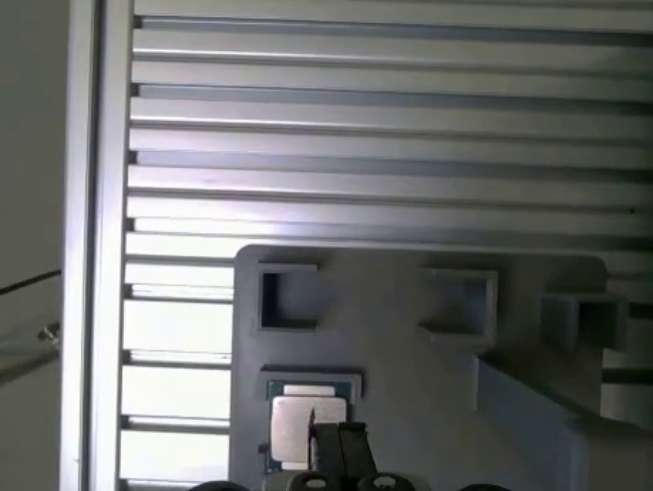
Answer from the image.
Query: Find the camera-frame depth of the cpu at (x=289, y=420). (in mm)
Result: About 311 mm from the camera.
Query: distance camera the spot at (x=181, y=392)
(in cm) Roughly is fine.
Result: Depth: 33 cm.
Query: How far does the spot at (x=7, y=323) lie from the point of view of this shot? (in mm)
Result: Its depth is about 1132 mm.
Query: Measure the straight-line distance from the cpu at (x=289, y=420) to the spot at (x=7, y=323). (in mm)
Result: Just about 1048 mm.
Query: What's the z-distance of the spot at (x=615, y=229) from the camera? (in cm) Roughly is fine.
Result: Close to 34 cm.
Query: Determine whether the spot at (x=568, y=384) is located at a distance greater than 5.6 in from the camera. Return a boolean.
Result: True
